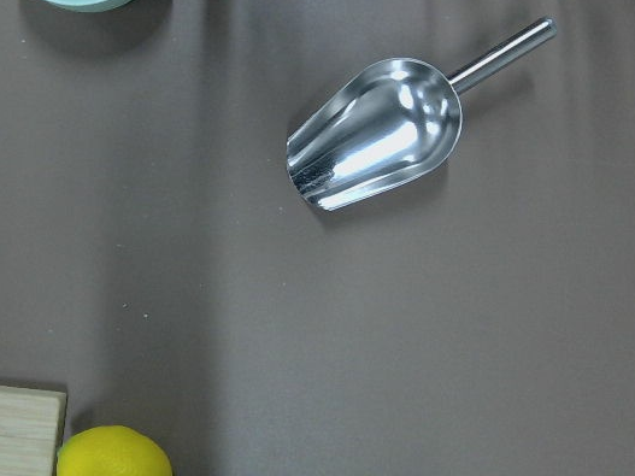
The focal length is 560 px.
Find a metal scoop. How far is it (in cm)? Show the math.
Position in the image: (389, 127)
Endpoints: (289, 174), (510, 63)
Size in pixels = √((510 - 289)² + (174 - 63)²) = 247 px
Real size ≈ 19.9 cm
Depth = focal length × real size / size in pixels = 560 × 19.9 / 247 = 45.1 cm
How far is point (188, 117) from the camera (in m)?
0.483
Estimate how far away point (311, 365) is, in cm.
45.9
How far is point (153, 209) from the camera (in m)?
0.473
